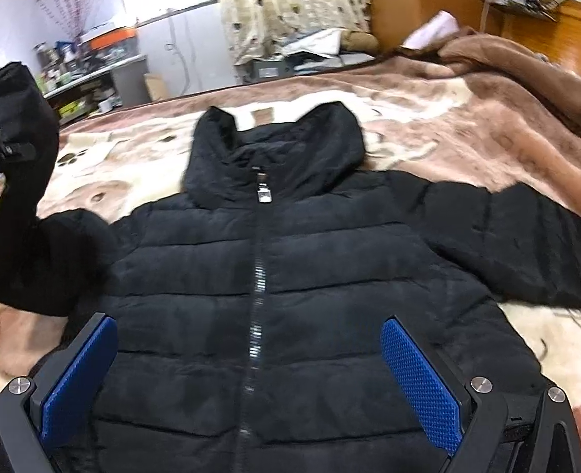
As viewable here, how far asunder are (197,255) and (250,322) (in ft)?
0.36

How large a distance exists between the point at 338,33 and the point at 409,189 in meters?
1.47

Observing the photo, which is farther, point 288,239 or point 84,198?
point 84,198

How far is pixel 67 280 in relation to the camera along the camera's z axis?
0.997ft

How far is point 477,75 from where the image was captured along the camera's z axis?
0.62m

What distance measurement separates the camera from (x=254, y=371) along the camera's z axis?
0.25 meters

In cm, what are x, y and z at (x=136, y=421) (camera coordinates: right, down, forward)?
(-11.9, 15.3, 20.3)

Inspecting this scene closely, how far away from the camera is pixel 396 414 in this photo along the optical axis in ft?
0.63

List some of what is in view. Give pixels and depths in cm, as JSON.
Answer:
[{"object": "bed", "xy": [481, 123], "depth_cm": 55.3}, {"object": "hooded puffer jacket", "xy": [265, 294], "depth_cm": 31.5}]

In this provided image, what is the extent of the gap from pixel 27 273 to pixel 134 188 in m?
0.35

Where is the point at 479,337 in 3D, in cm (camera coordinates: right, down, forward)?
(16.8, 8.7, 23.2)

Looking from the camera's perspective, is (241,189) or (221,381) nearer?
(221,381)

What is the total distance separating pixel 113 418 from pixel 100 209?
0.45m

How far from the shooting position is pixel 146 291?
31.3 centimetres

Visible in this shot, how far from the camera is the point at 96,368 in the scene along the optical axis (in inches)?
3.17

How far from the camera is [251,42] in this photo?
1.60 metres

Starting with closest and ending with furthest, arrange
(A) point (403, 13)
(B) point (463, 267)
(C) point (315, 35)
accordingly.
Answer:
(B) point (463, 267) → (A) point (403, 13) → (C) point (315, 35)

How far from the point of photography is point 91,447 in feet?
0.59
